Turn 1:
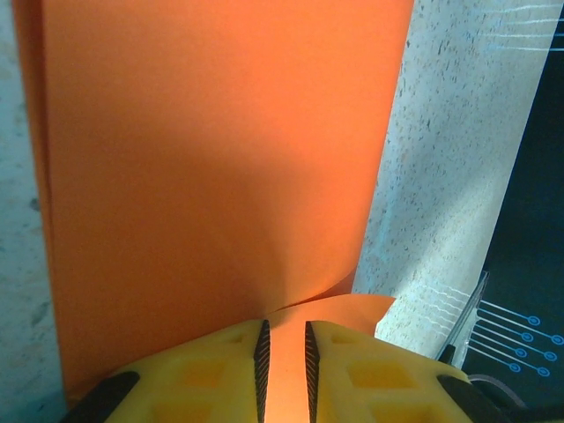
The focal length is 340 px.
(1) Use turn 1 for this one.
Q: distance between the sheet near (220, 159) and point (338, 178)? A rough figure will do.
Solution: about 5 centimetres
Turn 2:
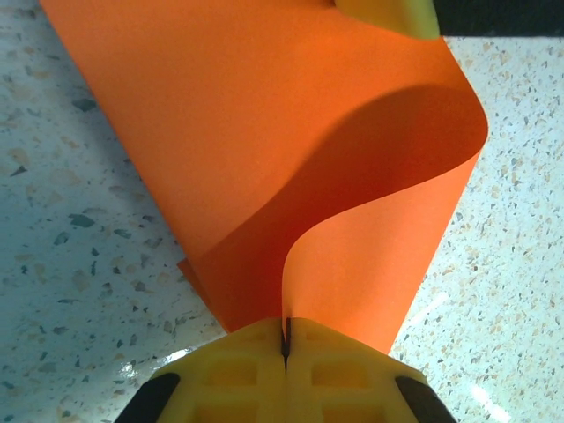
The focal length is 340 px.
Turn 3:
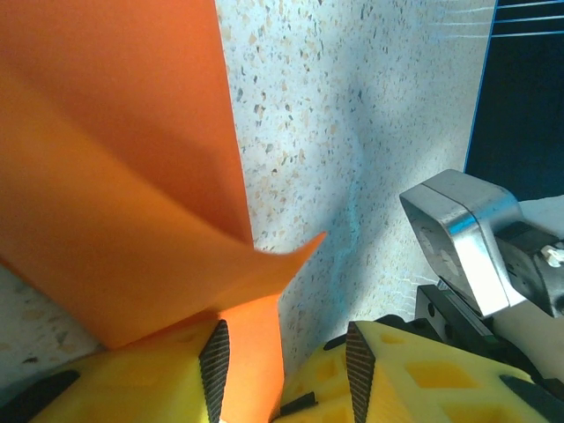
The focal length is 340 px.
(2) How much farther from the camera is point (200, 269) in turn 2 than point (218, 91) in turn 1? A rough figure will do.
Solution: 2 centimetres
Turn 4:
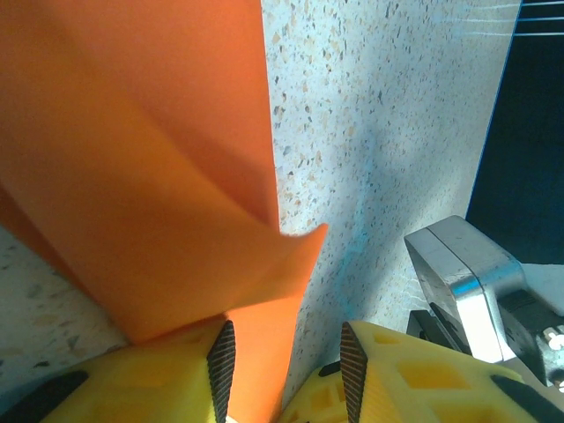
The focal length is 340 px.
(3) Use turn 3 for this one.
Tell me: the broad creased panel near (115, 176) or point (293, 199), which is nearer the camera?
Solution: the broad creased panel near (115, 176)
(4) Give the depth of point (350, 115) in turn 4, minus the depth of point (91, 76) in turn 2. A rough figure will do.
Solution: 6 centimetres
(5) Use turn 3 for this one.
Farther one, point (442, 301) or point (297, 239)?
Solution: point (442, 301)
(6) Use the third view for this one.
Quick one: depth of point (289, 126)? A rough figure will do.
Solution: about 11 centimetres
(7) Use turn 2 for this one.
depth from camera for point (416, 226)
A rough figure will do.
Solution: about 10 centimetres
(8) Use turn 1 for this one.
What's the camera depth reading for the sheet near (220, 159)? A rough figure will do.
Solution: about 7 centimetres
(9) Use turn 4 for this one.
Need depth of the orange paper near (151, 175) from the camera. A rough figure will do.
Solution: about 7 centimetres
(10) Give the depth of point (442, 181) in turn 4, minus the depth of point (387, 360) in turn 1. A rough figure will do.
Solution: 24 centimetres
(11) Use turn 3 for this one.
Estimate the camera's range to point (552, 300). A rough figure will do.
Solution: about 10 centimetres
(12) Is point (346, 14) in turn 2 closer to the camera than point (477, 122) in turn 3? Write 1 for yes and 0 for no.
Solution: 1
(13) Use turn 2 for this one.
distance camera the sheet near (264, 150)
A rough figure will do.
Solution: about 8 centimetres
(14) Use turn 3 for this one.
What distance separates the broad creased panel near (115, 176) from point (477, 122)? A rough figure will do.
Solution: about 61 centimetres
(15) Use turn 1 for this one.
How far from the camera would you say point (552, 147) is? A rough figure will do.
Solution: about 51 centimetres
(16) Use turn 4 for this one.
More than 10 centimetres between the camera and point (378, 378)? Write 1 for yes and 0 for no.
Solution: 0
